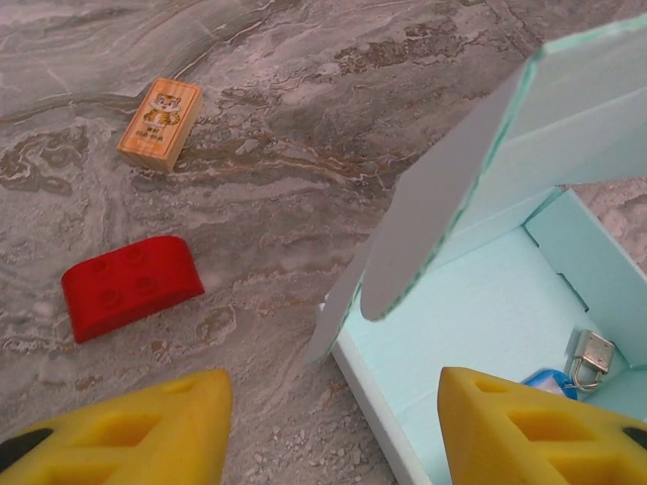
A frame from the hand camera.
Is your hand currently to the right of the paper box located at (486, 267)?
no

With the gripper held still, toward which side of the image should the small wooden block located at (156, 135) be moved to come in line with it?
right

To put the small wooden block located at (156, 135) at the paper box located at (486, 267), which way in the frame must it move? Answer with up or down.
down

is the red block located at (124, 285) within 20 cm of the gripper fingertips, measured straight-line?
yes

